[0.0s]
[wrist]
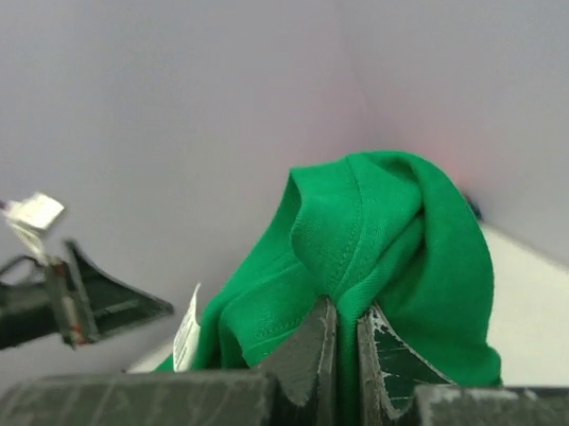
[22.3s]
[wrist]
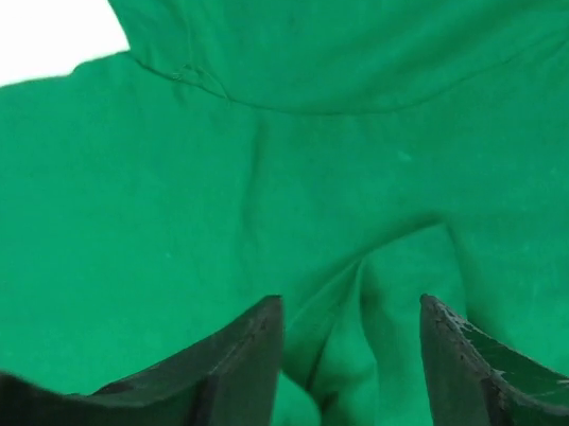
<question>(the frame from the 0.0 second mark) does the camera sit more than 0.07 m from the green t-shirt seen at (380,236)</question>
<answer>Yes</answer>
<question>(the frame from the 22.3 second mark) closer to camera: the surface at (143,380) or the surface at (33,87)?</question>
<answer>The surface at (143,380)</answer>
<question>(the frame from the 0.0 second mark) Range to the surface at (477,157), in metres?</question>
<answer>0.704 m</answer>
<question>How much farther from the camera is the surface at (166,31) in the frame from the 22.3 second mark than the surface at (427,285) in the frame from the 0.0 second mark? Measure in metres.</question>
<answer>0.076 m</answer>
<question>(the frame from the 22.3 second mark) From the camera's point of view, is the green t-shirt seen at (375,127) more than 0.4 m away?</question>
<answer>No</answer>
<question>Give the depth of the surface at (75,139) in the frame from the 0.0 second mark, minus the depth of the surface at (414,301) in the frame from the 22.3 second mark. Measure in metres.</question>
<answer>0.513 m</answer>
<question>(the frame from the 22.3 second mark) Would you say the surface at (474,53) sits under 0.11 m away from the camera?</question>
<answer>No</answer>
